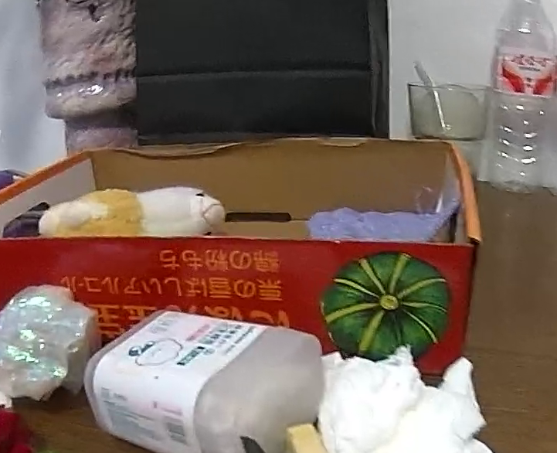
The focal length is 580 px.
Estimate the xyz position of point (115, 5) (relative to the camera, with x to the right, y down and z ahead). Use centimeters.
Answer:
(-18.7, -25.5, 60.1)

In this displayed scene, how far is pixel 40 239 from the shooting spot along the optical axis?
284 mm

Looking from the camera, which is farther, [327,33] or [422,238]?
[327,33]

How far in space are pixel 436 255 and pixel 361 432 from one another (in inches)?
3.36

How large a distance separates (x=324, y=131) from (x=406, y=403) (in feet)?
1.227

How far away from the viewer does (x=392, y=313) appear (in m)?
0.255

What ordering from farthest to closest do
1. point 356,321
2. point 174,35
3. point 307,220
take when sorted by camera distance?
point 174,35
point 307,220
point 356,321

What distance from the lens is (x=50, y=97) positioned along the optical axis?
2.072 feet

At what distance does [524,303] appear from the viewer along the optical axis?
0.329 metres

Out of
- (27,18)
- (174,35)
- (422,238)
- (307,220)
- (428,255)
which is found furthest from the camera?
(27,18)

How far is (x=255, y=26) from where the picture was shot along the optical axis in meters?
0.539

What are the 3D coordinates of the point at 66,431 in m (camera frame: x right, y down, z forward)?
(-0.101, 0.091, 0.243)

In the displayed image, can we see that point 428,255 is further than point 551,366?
No

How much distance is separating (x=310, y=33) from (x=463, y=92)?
16.9 cm

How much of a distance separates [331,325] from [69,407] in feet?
0.444

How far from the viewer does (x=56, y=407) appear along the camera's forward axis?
262 millimetres

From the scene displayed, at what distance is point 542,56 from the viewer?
50.4 centimetres

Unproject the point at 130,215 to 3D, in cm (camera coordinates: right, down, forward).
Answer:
(-9.7, -0.9, 37.1)

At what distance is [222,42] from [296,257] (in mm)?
365

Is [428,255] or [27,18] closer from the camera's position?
[428,255]

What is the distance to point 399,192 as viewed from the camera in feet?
1.509

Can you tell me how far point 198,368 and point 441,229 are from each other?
178 mm

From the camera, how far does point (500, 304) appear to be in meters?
0.331
